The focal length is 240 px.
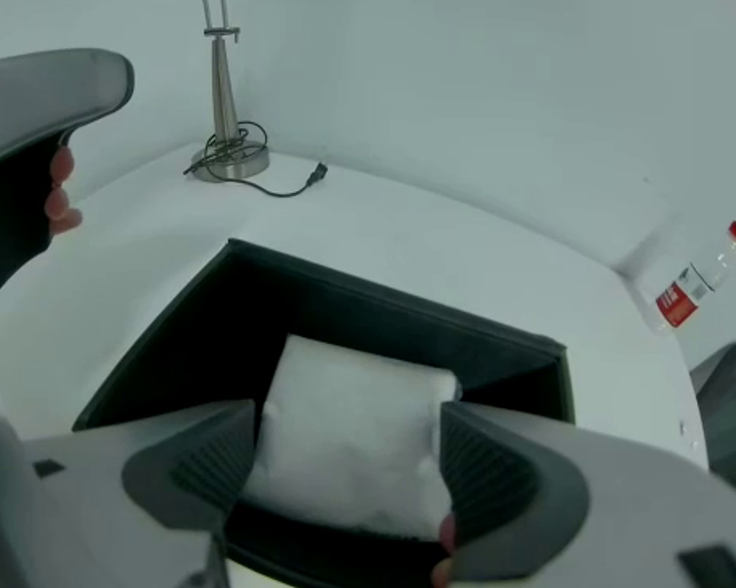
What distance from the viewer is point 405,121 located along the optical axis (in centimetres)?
36.6

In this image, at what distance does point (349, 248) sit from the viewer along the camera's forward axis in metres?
0.291

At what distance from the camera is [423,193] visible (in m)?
0.416

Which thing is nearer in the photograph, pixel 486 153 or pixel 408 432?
pixel 408 432

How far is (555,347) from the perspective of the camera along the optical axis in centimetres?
11.7

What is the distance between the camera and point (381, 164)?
437mm

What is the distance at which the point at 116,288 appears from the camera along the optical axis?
192 millimetres

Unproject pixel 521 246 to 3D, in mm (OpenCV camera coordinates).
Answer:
(246, -73, 358)

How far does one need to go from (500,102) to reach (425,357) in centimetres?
40.2

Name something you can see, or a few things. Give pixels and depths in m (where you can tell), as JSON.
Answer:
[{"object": "white tissue pack", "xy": [351, 429], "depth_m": 0.086}, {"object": "open black container", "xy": [301, 310]}]

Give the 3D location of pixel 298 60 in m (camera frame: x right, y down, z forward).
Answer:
(-0.118, -0.443, 0.333)

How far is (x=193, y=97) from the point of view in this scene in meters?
0.424

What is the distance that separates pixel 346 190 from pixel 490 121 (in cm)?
26.2

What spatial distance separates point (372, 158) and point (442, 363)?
424 millimetres

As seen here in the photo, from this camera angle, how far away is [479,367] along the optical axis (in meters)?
0.134

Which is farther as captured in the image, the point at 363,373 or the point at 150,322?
the point at 150,322

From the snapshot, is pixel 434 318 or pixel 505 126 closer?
pixel 434 318

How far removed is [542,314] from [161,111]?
0.858 metres
